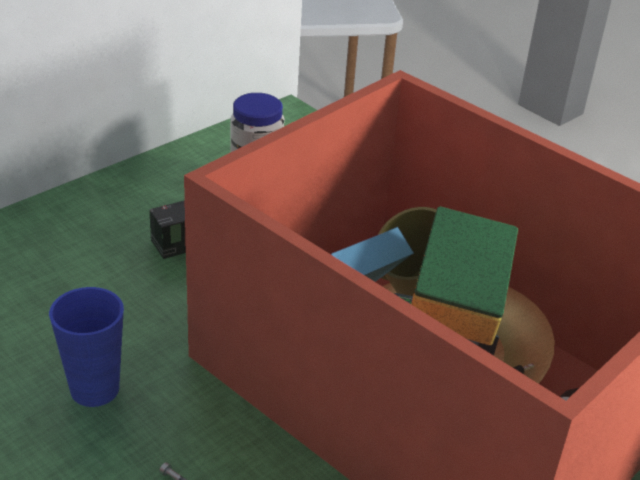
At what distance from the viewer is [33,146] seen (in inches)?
47.40

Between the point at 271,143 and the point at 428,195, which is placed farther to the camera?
the point at 428,195

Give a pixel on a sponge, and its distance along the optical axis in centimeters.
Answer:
(466,273), 85.4 centimeters

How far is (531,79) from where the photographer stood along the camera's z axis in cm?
302.8

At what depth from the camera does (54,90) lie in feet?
3.890

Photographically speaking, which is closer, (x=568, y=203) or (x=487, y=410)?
(x=487, y=410)

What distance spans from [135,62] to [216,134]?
0.171m

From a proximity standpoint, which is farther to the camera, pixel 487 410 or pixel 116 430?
pixel 116 430

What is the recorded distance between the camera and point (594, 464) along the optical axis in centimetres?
80.6

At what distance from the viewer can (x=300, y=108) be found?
4.736 ft

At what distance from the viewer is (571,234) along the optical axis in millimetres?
1000

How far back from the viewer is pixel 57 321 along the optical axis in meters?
0.942

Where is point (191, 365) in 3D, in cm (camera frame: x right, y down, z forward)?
(-12.9, 12.6, 102.6)

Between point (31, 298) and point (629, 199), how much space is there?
619 mm

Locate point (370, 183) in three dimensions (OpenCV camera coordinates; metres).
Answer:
(0.055, -0.062, 1.121)

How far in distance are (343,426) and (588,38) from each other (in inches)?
87.96

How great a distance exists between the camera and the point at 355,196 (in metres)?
1.110

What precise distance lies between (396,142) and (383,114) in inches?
1.95
